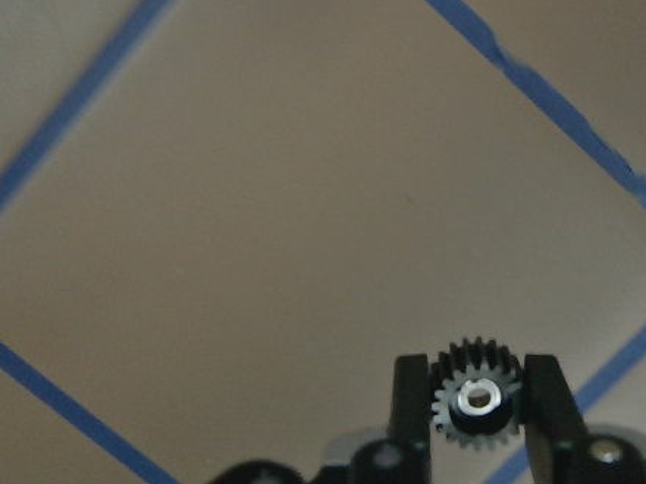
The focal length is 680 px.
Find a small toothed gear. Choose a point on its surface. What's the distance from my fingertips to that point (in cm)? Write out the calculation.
Where the fingertips would meet: pixel (476, 399), depth ~ 16.0 cm
Small toothed gear: pixel (476, 377), depth ~ 14.5 cm
Forward = object depth - fingertip depth = 14.5 - 16.0 = -1.5 cm
Right of the fingertips ~ -0.1 cm
Down from the fingertips ~ -1.0 cm
Distance = sqrt(forward**2 + right**2 + down**2) = sqrt((-1.5)**2 + (-0.1)**2 + (-1.0)**2) = 1.8 cm
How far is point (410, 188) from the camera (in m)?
0.280
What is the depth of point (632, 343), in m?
0.290
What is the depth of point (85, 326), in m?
0.292
